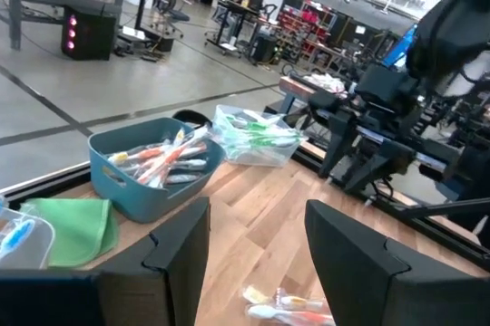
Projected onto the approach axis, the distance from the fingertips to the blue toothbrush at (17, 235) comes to 12 centimetres.
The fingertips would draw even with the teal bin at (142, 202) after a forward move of 26 centimetres.
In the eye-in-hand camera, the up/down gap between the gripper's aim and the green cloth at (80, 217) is 13 centimetres down.
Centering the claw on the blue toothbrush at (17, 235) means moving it 20 centimetres to the left and 9 centimetres down.
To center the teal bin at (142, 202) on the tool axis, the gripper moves 13 centimetres to the left and 13 centimetres down.
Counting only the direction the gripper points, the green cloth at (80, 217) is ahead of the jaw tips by 22 centimetres.
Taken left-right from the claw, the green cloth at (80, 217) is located 20 centimetres to the left.
